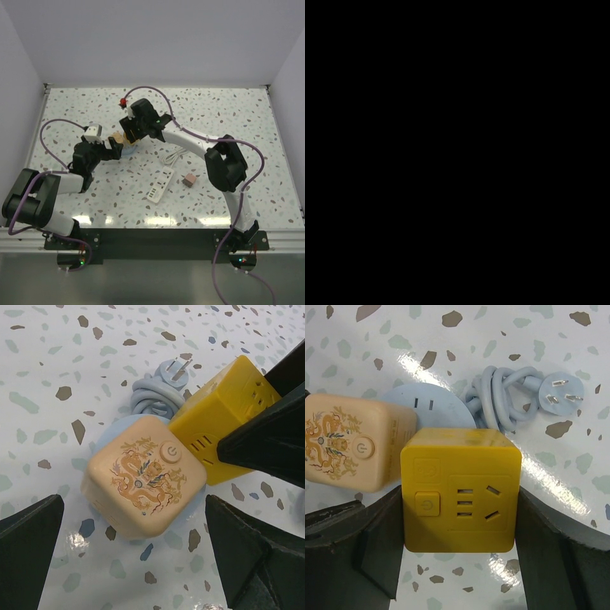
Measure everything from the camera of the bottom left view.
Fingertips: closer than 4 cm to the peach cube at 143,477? Yes
